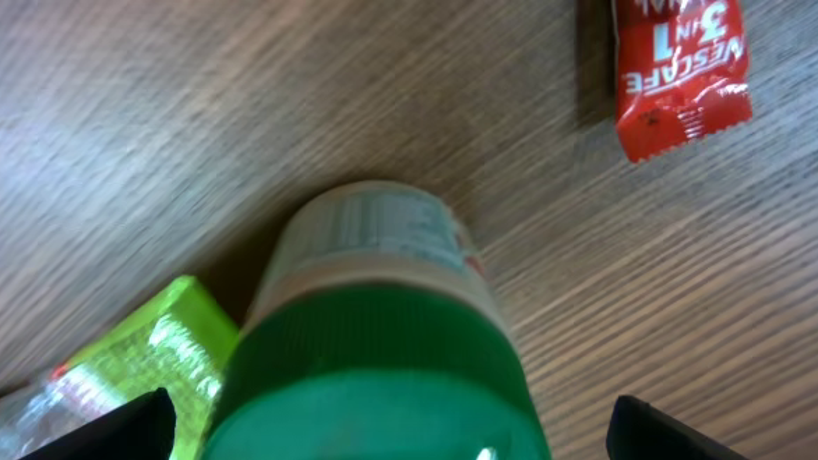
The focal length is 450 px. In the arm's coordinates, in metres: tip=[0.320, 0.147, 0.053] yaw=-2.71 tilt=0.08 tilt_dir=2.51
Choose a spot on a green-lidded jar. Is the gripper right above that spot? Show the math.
Green-lidded jar: at (374, 410)
Spot straight below the gripper: (384, 256)
Error right in the picture ≈ -0.002 m
Error up in the picture ≈ 0.019 m (measured in the arm's xy plane; from this camera angle, the point appears below the landing spot)
Picture right, in the arm's axes = (cos(yaw), sin(yaw)) = (cos(-2.71), sin(-2.71)) = (-0.908, -0.418)
Picture up, in the arm's axes = (-sin(yaw), cos(yaw)) = (0.418, -0.908)
Move = error right × picture right + error up × picture up = -0.002 × (-0.908, -0.418) + 0.019 × (0.418, -0.908) = (0.010, -0.016) m
Goal = tip + move = (0.320, 0.147) + (0.010, -0.016) = (0.330, 0.131) m
Distance to move = √(0.010² + (-0.016)²) = 0.019 m
Lined up (within 0.02 m)? 0.019 < 0.02, so yes
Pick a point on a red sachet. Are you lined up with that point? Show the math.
Red sachet: at (681, 88)
Spot straight below the gripper: (384, 256)
Error right in the picture ≈ 0.078 m
Error up in the picture ≈ 0.057 m
Picture right, in the arm's axes = (cos(yaw), sin(yaw)) = (cos(-2.71), sin(-2.71)) = (-0.908, -0.418)
Picture up, in the arm's axes = (-sin(yaw), cos(yaw)) = (0.418, -0.908)
Move = error right × picture right + error up × picture up = 0.078 × (-0.908, -0.418) + 0.057 × (0.418, -0.908) = (-0.047, -0.084) m
Goal = tip + move = (0.320, 0.147) + (-0.047, -0.084) = (0.273, 0.063) m
Distance to move = √((-0.047)² + (-0.084)²) = 0.096 m
Lined up (within 0.02 m)? 0.096 ≥ 0.02, so no
